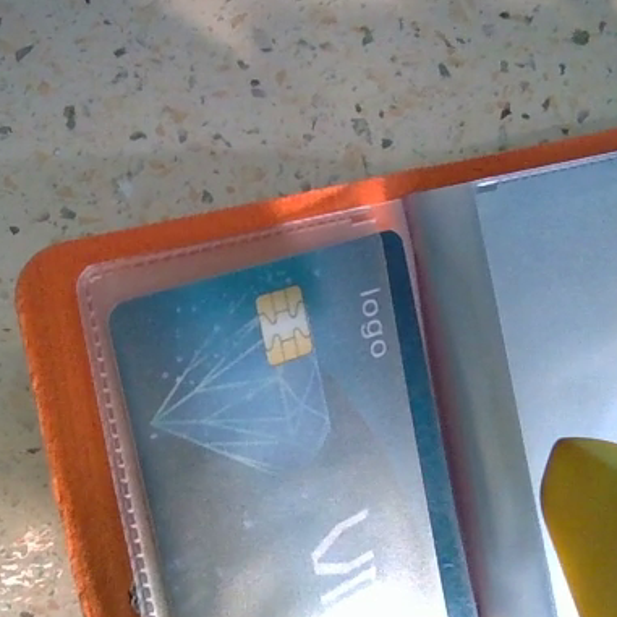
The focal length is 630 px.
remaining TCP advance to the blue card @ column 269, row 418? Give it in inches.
0.3
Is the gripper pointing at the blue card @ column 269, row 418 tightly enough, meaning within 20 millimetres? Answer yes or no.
Yes.
